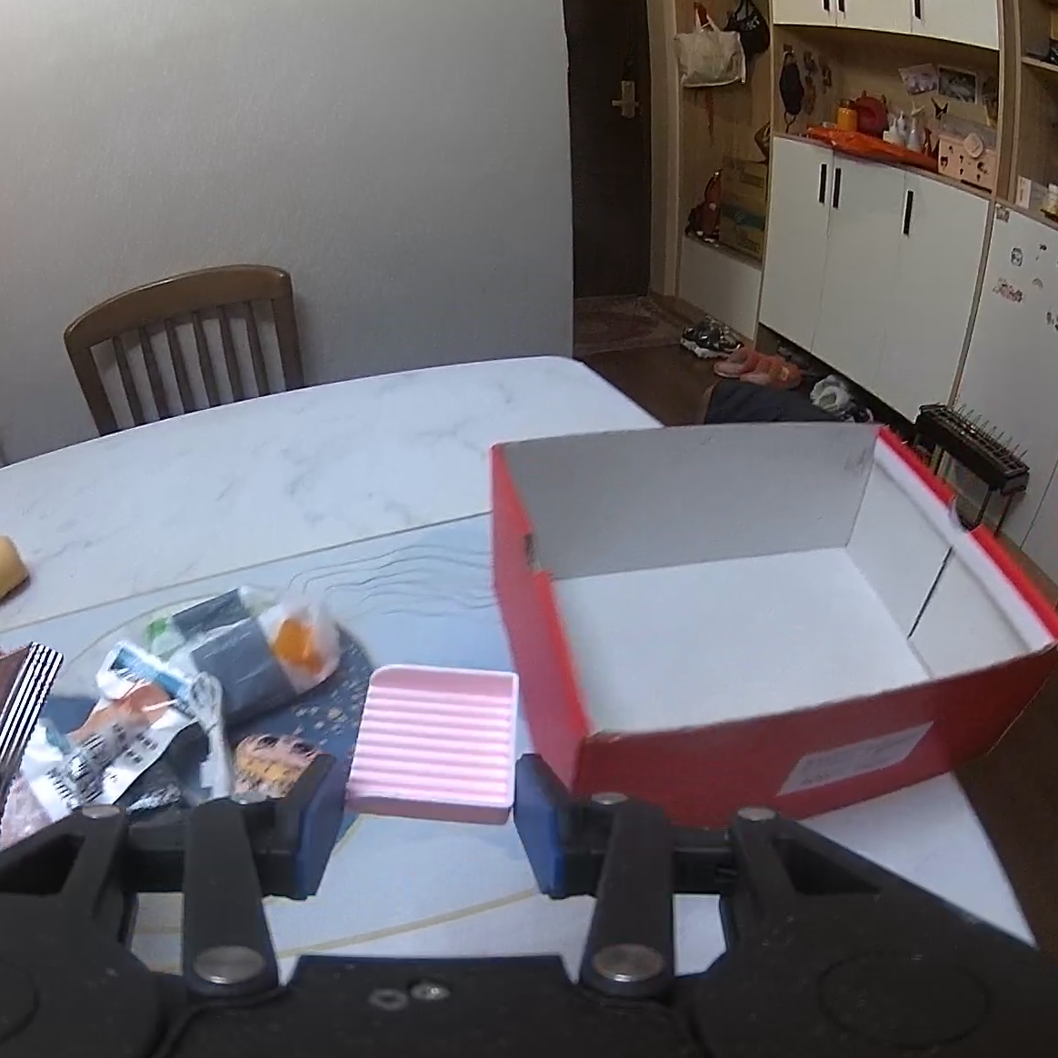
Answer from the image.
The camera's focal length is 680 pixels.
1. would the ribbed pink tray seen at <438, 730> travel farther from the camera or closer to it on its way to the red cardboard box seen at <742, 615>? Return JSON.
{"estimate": "farther"}
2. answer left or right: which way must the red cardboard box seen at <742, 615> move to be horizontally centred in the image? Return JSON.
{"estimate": "left"}
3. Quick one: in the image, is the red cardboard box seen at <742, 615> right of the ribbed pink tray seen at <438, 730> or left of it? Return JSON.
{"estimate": "right"}
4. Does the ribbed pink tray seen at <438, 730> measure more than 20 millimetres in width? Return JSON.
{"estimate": true}
